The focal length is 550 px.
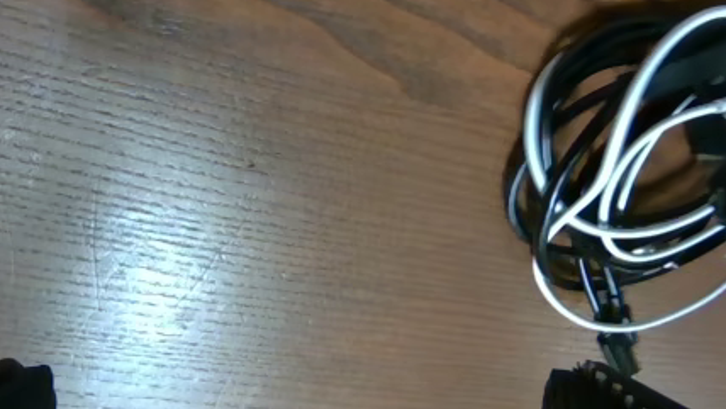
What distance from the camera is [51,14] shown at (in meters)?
0.132

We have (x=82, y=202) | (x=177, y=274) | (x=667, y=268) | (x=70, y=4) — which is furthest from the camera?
(x=667, y=268)

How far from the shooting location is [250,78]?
0.514 ft

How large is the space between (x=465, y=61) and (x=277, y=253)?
8.8 cm

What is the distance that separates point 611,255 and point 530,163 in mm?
55

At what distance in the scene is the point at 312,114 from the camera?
0.168m

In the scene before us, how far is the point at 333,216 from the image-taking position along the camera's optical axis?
0.190m

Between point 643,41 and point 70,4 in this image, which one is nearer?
point 70,4

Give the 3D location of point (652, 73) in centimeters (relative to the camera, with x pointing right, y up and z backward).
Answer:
(8.9, 4.0, -18.0)

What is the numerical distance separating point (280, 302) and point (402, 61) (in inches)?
3.76

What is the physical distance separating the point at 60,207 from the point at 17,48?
4.8 centimetres

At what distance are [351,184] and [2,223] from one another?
10.9 cm

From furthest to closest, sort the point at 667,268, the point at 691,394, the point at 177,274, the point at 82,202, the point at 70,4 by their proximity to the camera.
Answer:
the point at 691,394, the point at 667,268, the point at 177,274, the point at 82,202, the point at 70,4

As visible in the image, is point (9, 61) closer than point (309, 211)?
Yes

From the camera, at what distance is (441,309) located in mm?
229

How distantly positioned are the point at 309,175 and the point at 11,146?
88 mm

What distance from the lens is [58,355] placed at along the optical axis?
182mm

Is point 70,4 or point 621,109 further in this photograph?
point 621,109

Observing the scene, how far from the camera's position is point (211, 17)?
0.145 metres

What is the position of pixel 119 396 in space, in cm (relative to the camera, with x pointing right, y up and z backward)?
(-9.2, -7.3, -20.0)

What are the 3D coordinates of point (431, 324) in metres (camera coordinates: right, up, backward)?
(0.028, -0.050, -0.232)

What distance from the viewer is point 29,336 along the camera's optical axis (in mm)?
175

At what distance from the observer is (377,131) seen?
0.179 metres
